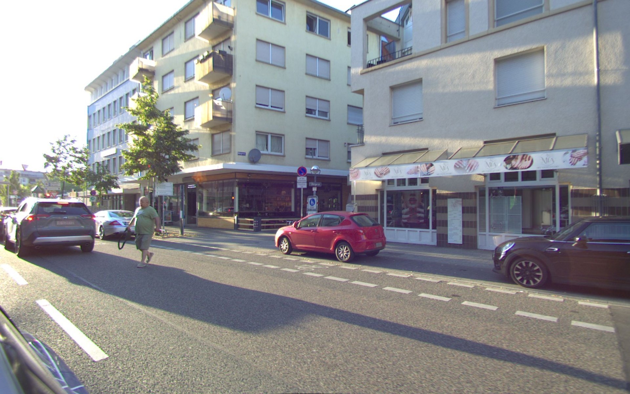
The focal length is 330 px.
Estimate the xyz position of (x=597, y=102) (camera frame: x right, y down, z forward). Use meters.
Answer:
(8.23, -2.59, 9.39)

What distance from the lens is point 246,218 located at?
21.3m

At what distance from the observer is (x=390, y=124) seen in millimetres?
13751

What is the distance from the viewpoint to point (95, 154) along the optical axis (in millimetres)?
40006

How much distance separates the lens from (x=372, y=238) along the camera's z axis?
9.38 m

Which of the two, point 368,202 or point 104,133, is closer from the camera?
point 368,202

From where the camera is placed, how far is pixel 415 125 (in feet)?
42.7

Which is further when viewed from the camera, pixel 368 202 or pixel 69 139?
pixel 69 139

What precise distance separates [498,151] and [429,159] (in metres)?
2.39

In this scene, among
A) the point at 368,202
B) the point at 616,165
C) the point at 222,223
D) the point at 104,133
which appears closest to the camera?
the point at 616,165

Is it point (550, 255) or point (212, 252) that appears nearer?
point (550, 255)

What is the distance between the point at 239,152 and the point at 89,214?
38.9ft

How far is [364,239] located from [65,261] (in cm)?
791

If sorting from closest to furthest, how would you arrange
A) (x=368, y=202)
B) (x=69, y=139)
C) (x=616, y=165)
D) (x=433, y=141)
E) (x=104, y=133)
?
(x=616, y=165)
(x=433, y=141)
(x=368, y=202)
(x=69, y=139)
(x=104, y=133)

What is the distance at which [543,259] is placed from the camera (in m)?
6.46

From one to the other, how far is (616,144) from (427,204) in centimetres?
576

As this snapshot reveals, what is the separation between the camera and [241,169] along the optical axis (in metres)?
19.4

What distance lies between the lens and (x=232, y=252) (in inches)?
452

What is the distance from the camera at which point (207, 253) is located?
11.2 meters

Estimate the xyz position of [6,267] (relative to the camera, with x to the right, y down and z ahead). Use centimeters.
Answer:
(-725, 166, 782)

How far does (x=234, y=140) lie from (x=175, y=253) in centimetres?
1177

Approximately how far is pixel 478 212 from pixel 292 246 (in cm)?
669

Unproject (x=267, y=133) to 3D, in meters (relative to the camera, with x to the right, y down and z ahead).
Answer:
(-2.95, -4.16, 22.52)
